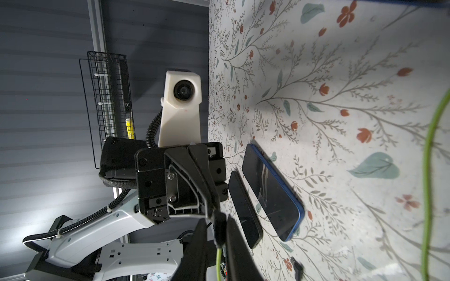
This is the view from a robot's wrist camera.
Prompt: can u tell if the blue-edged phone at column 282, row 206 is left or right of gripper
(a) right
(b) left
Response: a

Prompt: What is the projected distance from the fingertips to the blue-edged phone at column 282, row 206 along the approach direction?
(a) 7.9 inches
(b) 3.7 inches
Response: b

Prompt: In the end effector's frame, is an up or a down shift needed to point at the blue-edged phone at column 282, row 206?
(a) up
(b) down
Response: b

